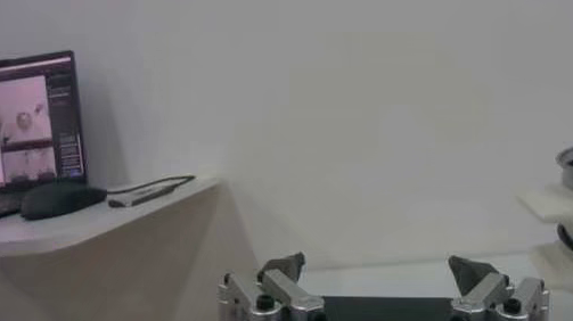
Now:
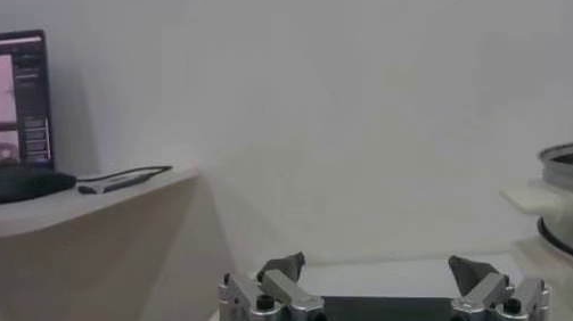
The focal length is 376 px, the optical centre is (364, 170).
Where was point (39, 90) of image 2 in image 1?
[71, 108]
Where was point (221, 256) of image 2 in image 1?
[246, 261]
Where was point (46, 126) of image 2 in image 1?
[78, 142]
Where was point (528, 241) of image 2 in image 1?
[548, 247]
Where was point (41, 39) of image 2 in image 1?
[70, 59]
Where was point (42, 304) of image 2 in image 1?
[83, 309]
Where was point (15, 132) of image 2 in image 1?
[51, 148]
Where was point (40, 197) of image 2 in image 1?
[74, 212]
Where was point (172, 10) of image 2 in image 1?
[190, 24]
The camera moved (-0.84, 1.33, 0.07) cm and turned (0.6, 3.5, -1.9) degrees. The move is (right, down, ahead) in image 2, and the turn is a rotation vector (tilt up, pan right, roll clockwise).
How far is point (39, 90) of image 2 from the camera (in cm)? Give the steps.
Match in image 1: (71, 108)
Lens distortion: small
Corrected for the turn = (71, 108) rotated by (-0.6, -3.5, 1.9) degrees = (35, 98)
Shift in y = 98 - 90 = 8 px, too small to triangulate
Depth ≈ 62.2 cm
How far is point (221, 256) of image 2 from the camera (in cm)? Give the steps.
Match in image 1: (246, 261)
Lens distortion: small
Corrected for the turn = (246, 261) rotated by (-0.6, -3.5, 1.9) degrees = (217, 263)
Shift in y = 263 - 256 = 7 px, too small to triangulate
Depth ≈ 72.5 cm
